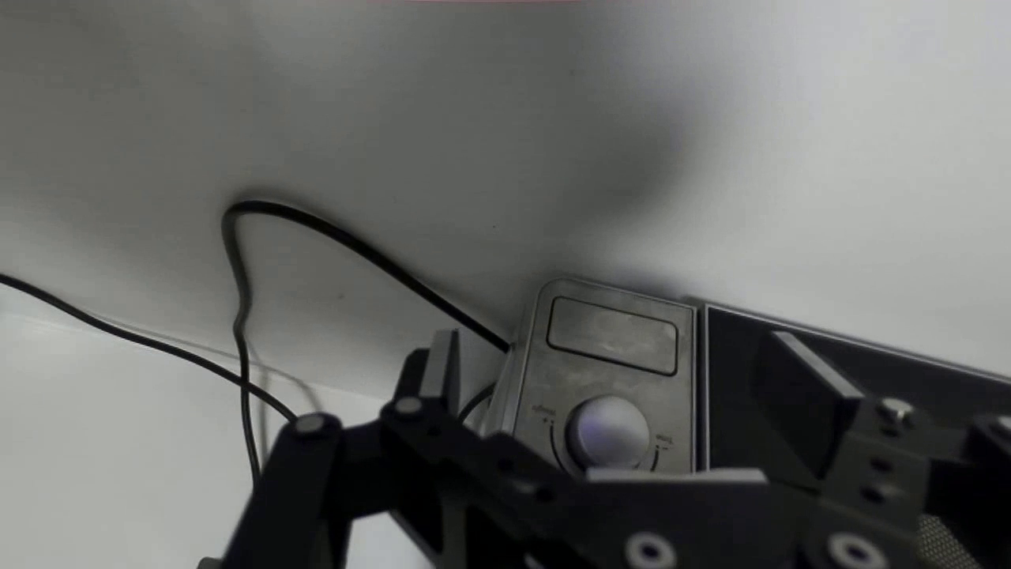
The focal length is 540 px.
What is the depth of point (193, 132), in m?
0.248
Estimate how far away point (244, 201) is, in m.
0.285
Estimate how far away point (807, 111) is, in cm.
18.0
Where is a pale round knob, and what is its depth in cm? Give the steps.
Location: (609, 427)
Edge pixels: (566, 431), (648, 431)
Size in pixels = 648 - 566 = 82 px
True size: about 3.3 cm
Depth = focal length * true size / size in pixels = 540 * 3.3 / 82 = 21.7 cm
